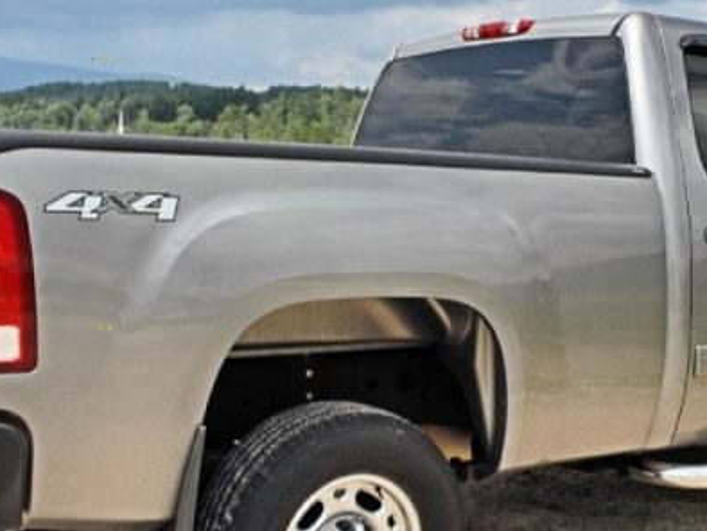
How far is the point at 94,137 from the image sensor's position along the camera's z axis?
2967 mm

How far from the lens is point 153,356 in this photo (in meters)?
3.02

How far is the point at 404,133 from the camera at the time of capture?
5104 mm

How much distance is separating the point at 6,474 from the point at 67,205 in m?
0.66

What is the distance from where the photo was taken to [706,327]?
4033 millimetres

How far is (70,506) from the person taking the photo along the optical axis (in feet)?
10.0

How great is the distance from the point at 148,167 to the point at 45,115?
3.82 feet

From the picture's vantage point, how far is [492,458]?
12.3 feet

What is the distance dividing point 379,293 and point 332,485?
55 cm

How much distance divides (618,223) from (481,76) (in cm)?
120

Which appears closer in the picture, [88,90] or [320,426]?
[320,426]

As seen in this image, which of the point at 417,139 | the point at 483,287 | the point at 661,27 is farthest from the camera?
the point at 417,139

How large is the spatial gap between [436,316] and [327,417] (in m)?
0.64

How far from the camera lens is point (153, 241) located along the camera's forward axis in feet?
9.85

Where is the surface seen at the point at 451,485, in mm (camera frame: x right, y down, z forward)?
(286, 640, 3448)

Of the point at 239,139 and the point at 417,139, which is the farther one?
the point at 417,139

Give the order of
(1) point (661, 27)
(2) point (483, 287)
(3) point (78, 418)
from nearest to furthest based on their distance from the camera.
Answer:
(3) point (78, 418)
(2) point (483, 287)
(1) point (661, 27)

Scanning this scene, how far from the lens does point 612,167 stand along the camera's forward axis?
3.91 meters

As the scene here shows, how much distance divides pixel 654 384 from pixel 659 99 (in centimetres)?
100

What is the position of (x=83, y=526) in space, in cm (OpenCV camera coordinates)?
(-69, 67, 311)

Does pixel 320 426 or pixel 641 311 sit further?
pixel 641 311

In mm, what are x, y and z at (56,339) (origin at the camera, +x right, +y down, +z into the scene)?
(-710, 178, 2917)

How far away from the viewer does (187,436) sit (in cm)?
313
